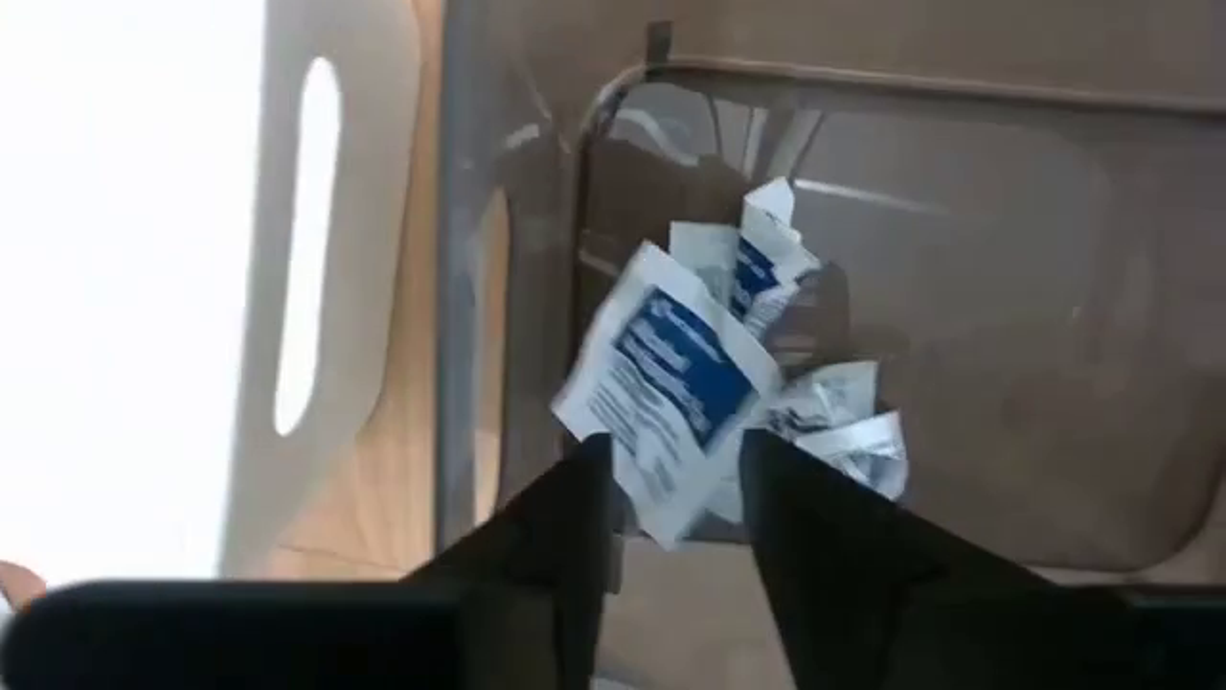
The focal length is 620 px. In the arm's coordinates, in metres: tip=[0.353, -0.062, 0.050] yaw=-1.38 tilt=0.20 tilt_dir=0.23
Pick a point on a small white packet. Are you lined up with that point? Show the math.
Small white packet: pixel (671, 386)
Where the gripper would land: (664, 417)
Gap right in the picture ~ 0.001 m
Gap up in the picture ~ 0.007 m
Picture right, in the arm's axes = (cos(yaw), sin(yaw)) = (cos(-1.38), sin(-1.38)) = (0.190, -0.982)
Picture up, in the arm's axes = (-sin(yaw), cos(yaw)) = (0.982, 0.190)
Move = gap right * picture right + gap up * picture up = 0.001 * (0.190, -0.982) + 0.007 * (0.982, 0.190) = (0.007, 0.000) m
Target = tip + move = (0.353, -0.062) + (0.007, 0.000) = (0.360, -0.062) m
Length of the move = sqrt(0.007**2 + 0.000**2) = 0.007 m
Lined up (within 0.02 m)? 0.007 < 0.02, so yes
